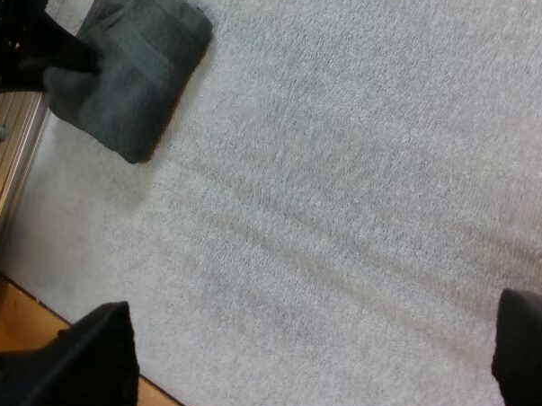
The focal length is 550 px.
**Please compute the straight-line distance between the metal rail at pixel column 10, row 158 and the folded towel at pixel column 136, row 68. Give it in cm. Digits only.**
21.4

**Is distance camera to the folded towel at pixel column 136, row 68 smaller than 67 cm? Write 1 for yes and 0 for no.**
1

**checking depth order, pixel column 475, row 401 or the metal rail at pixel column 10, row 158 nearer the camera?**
pixel column 475, row 401

